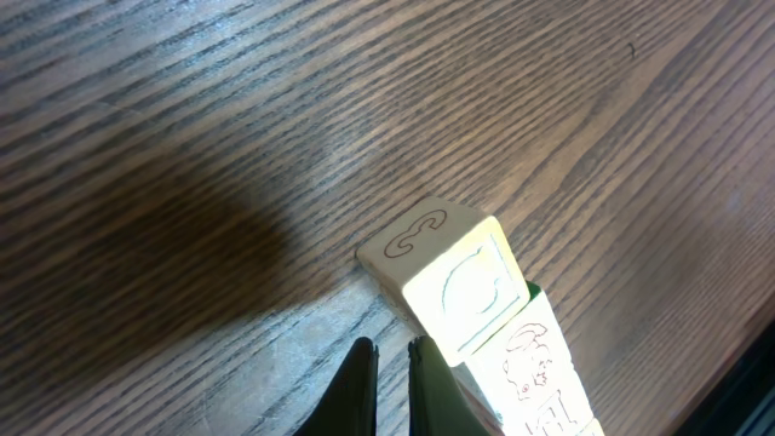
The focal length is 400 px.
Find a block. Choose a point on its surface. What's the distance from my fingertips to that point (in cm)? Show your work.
Where the fingertips would meet: pixel (385, 357), depth ≈ 9.5 cm
Block: pixel (437, 258), depth ≈ 9.0 cm
Ahead = object depth − fingertip depth = 9.0 − 9.5 = -0.5 cm
Right of the fingertips ≈ 1.2 cm
Down from the fingertips ≈ -2.5 cm
Distance = √(ahead² + right² + down²) = √((-0.5)² + 1.2² + (-2.5)²) = 2.8 cm
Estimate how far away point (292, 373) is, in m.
0.114
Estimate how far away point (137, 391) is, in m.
0.097
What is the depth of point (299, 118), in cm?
10.0
